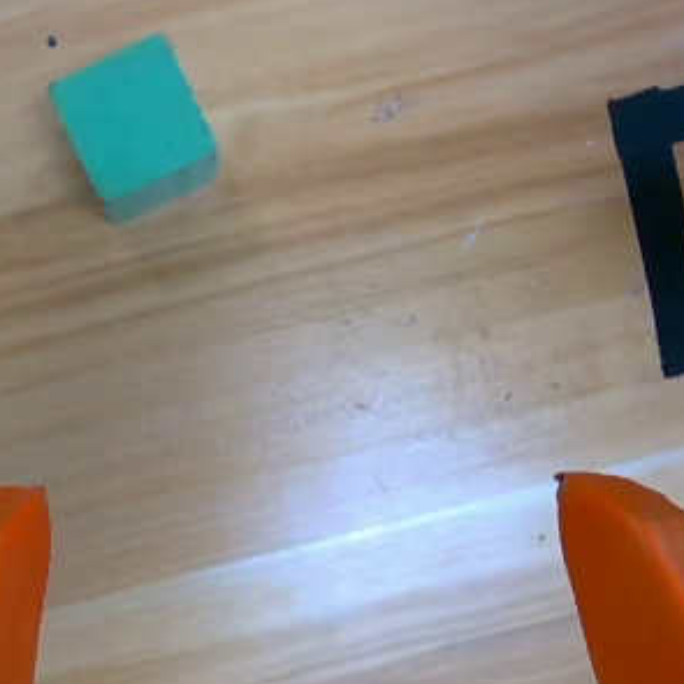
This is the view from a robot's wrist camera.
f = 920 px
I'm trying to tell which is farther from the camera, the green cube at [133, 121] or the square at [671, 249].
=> The square
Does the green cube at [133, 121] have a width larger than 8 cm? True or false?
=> False
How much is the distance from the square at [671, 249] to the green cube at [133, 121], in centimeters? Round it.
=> 20 cm
